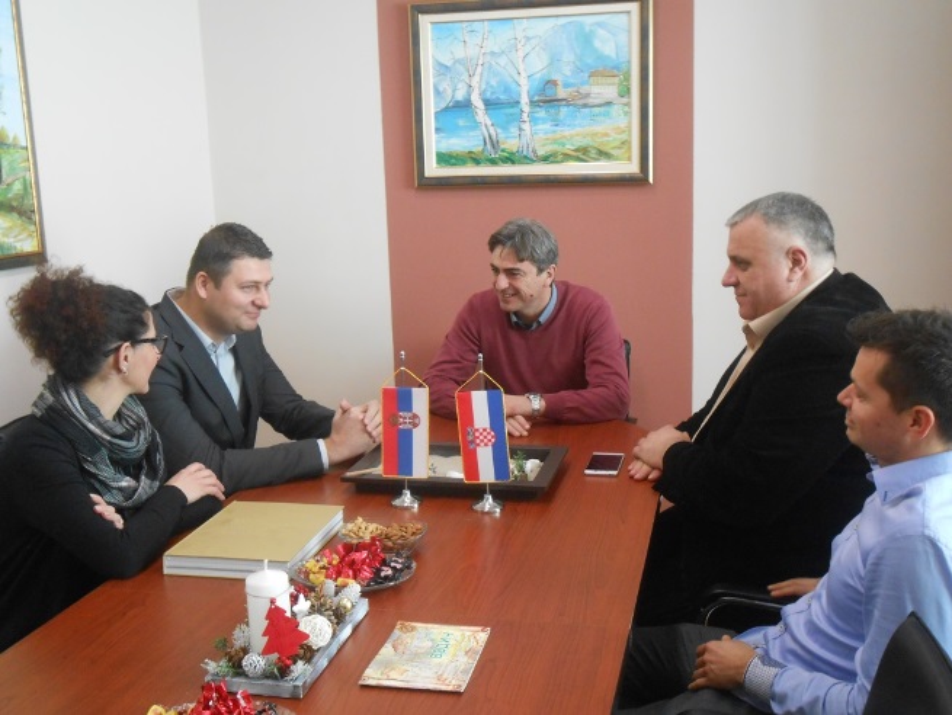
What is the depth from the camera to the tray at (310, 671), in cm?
154.7
